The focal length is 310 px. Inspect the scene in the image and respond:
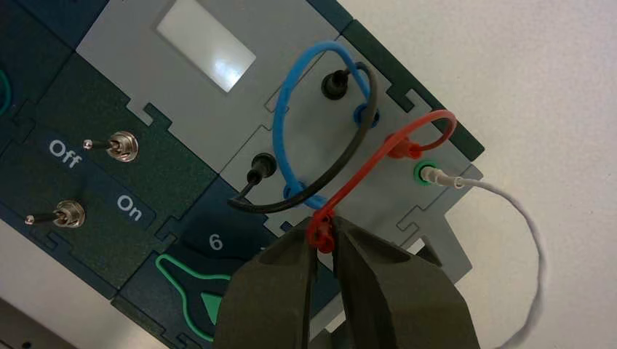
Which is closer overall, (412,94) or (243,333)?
(243,333)

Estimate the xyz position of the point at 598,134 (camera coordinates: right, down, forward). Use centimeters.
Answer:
(23.9, -3.2, 25.2)

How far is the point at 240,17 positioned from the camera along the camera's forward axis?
0.523ft

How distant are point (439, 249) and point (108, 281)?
202mm

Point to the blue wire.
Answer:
(280,120)

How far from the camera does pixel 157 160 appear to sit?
0.174 m

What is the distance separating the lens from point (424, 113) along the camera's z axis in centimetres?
16.6

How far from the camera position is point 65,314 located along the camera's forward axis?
294 mm

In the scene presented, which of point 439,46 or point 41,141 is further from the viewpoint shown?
point 439,46

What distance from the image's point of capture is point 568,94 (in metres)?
0.246

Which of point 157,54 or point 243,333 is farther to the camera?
point 157,54

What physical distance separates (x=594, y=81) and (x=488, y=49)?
0.294 ft

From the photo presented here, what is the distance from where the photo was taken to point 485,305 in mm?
285

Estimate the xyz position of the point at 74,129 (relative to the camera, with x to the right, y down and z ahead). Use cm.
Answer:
(-13.0, -2.4, 17.2)

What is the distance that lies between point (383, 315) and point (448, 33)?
0.779 ft

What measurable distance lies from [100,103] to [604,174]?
0.377 meters

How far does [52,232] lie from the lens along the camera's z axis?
184 mm

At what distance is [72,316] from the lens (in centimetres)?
29.4

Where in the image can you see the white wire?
(542,256)
